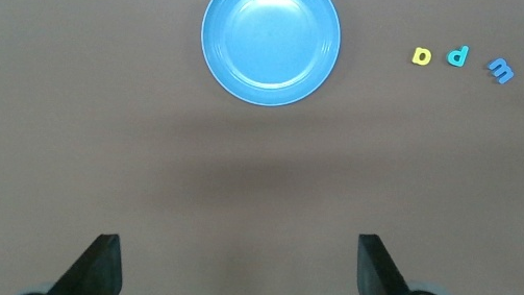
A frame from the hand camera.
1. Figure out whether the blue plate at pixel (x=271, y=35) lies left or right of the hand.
Right.
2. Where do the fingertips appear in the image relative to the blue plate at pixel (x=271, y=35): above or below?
The fingertips appear below the blue plate at pixel (x=271, y=35) in the image.
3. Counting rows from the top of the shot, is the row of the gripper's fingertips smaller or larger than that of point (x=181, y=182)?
The row number is larger for the gripper's fingertips.
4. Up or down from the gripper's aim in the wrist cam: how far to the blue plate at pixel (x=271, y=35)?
Around 105 millimeters up, I think.
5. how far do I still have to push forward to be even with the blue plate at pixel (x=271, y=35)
That'd be 435 millimeters.
